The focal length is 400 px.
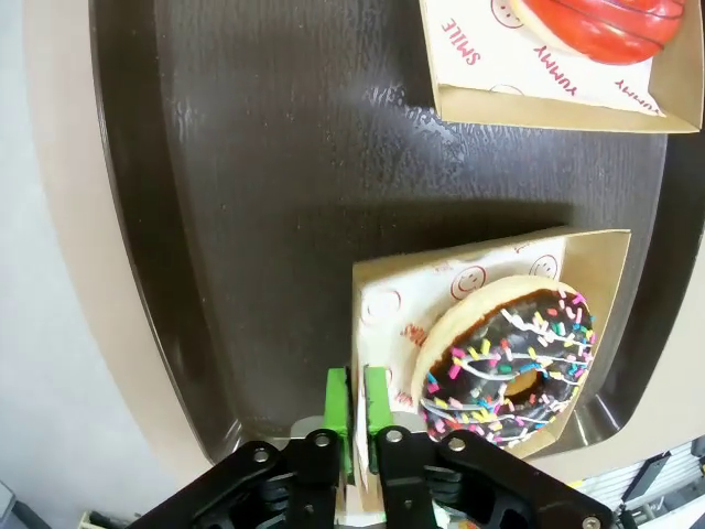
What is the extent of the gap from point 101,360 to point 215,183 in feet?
0.490

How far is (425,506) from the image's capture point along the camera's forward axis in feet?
0.244

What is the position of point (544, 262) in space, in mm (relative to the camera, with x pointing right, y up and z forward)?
(88, 3, 169)

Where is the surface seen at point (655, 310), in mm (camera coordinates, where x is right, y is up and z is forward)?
(179, -24, 186)

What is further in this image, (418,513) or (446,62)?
(446,62)

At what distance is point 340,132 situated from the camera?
0.526ft

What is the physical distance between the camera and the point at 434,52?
0.135 metres

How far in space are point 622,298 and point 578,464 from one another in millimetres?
174

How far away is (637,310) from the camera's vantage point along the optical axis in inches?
7.81

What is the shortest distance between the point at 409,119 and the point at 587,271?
113mm

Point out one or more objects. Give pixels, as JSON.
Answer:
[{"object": "box wall", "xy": [357, 331]}]

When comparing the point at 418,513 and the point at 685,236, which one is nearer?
the point at 418,513

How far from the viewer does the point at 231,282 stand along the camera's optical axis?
0.191m

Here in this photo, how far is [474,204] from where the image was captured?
0.174 meters

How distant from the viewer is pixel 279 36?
142 millimetres

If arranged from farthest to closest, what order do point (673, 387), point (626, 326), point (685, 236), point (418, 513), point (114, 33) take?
point (673, 387) > point (626, 326) > point (685, 236) > point (114, 33) > point (418, 513)

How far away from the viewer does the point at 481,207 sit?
0.573 ft

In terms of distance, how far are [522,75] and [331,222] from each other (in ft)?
0.343
